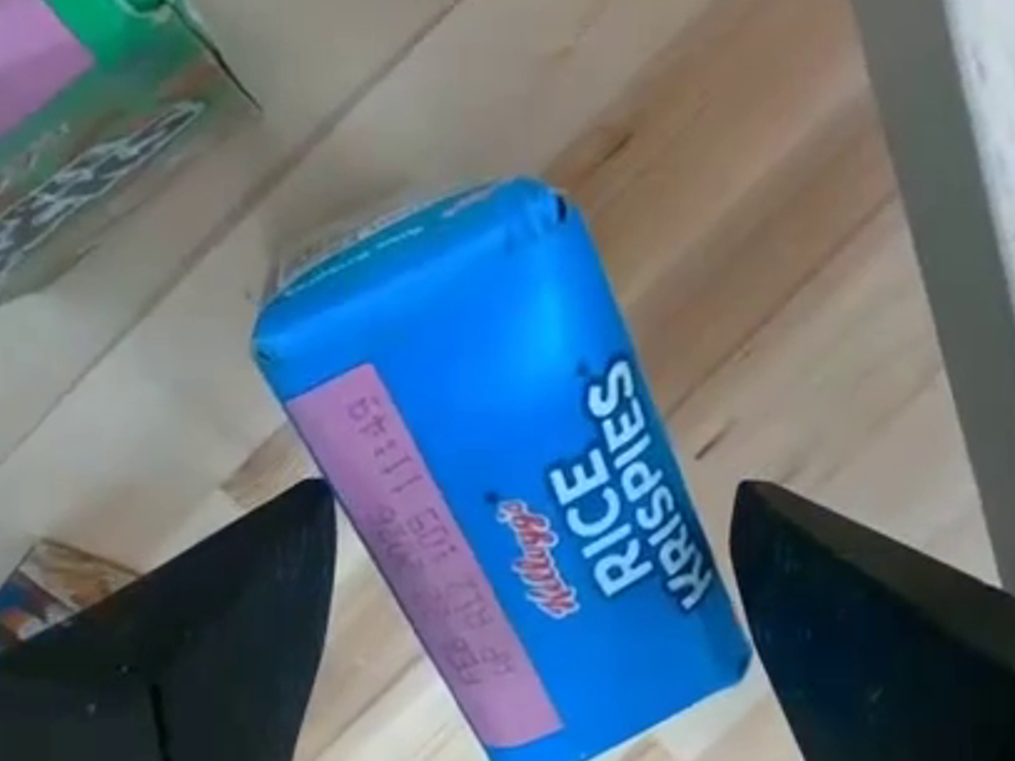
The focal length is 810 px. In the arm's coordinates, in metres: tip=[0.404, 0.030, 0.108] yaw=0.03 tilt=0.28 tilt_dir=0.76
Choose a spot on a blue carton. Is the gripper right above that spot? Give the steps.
Blue carton: at (505, 487)
Going straight down, the gripper lands at: (536, 514)
Error right in the image ≈ -0.009 m
Error up in the image ≈ 0.008 m
Image right, in the arm's axes = (cos(yaw), sin(yaw)) = (cos(0.03), sin(0.03)) = (1.000, 0.030)
Image up, in the arm's axes = (-sin(yaw), cos(yaw)) = (-0.030, 1.000)
Move = error right × image right + error up × image up = -0.009 × (1.000, 0.030) + 0.008 × (-0.030, 1.000) = (-0.009, 0.008) m
New position = tip + move = (0.404, 0.030) + (-0.009, 0.008) = (0.395, 0.038) m
Length of the move = √((-0.009)² + 0.008²) = 0.012 m
Lined up (within 0.02 m)? 0.012 < 0.02, so yes
